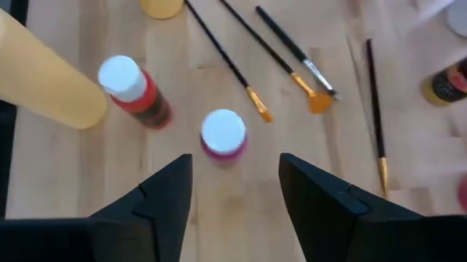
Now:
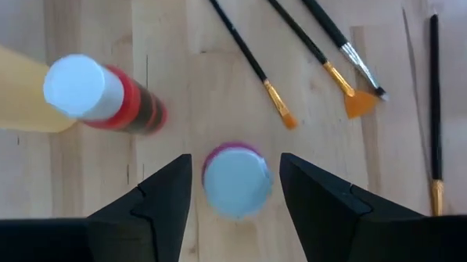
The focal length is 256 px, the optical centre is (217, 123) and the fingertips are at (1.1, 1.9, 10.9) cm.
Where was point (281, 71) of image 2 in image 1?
[259, 81]
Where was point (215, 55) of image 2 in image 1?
[208, 70]
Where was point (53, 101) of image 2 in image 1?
[104, 83]
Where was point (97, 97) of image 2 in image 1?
[130, 82]
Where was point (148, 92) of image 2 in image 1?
[160, 93]
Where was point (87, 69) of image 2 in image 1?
[126, 64]
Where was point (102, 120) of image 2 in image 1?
[129, 102]
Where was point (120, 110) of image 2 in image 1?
[142, 96]
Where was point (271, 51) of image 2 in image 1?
[251, 66]
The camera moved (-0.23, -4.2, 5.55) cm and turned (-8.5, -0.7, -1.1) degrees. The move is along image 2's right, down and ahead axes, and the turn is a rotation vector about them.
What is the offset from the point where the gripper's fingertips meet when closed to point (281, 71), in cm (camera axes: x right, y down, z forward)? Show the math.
Same point in image 1: (259, 81)
Lens distortion: small
Without the rotation = (259, 81) rotated by (8.5, 0.7, 1.1) degrees = (265, 41)
Disparity in y = 41 - 71 = -30 px
Pixels from centre = 41 - 123 = -82 px
Depth = (focal length × move down - pixels from centre × move ahead) / disparity = (256 × (-4.2) - (-82) × 5.55) / (-30) = (-1075.2 - (-455.1)) / (-30) = -620.1 / (-30) = 20.7 cm
Right of the camera = (x - centre x) × depth / focal length = (281 - 217) × 20.7 / 256 = 5.2 cm
Down from the camera = (y - centre y) × depth / focal length = (71 - 123) × 20.7 / 256 = -4.2 cm
Offset = (right, down, depth) - fingertips = (5.2, -4.2, 20.7) - (1.1, 1.9, 10.9) = (4.1, -6.1, 9.8) cm
Between the fingers? no
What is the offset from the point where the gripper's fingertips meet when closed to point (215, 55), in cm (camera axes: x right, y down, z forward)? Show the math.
Same point in image 1: (208, 70)
Lens distortion: small
Without the rotation = (208, 70) rotated by (8.5, 0.7, 1.1) degrees = (212, 29)
Disparity in y = 29 - 55 = -26 px
Pixels from centre = 29 - 123 = -94 px
Depth = (focal length × move down - pixels from centre × move ahead) / disparity = (256 × (-4.2) - (-94) × 5.55) / (-26) = (-1075.2 - (-521.7)) / (-26) = -553.5 / (-26) = 21.3 cm
Right of the camera = (x - centre x) × depth / focal length = (215 - 217) × 21.3 / 256 = -0.2 cm
Down from the camera = (y - centre y) × depth / focal length = (55 - 123) × 21.3 / 256 = -5.7 cm
Offset = (right, down, depth) - fingertips = (-0.2, -5.7, 21.3) - (1.1, 1.9, 10.9) = (-1.3, -7.6, 10.4) cm
Between the fingers? no
